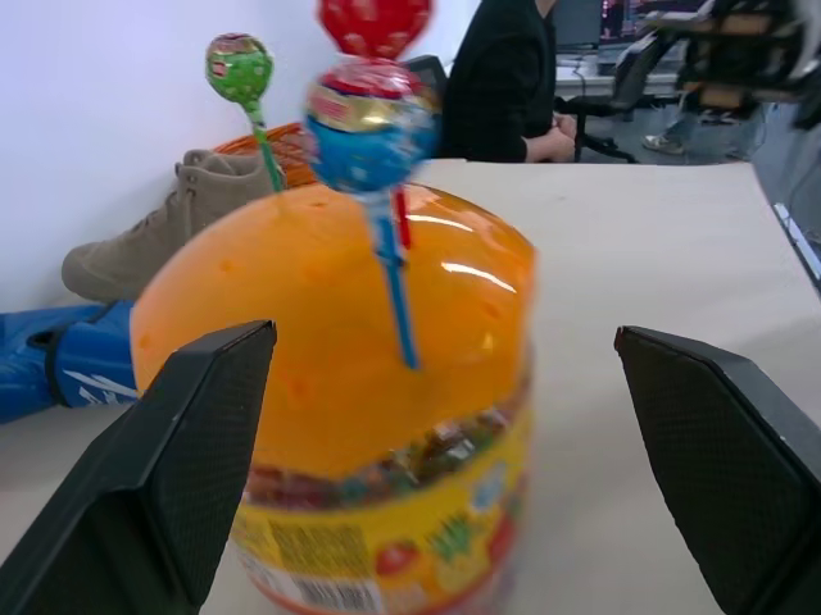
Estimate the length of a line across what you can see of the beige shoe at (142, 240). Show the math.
Physical size ≈ 24.3 cm
Edge pixels: (76, 292), (250, 156)
Apparent size = √((250 - 76)² + (292 - 156)²) = 221 px
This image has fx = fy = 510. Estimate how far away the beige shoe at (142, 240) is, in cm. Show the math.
Depth = focal length · physical size / apparent size = 510 · 24.3 / 221 = 56.1 cm
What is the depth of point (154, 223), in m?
0.551
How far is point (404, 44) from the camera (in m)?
0.122
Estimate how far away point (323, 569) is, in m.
0.162
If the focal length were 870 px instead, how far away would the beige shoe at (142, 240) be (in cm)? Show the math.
Depth = focal length · physical size / apparent size = 870 · 24.3 / 221 = 95.7 cm
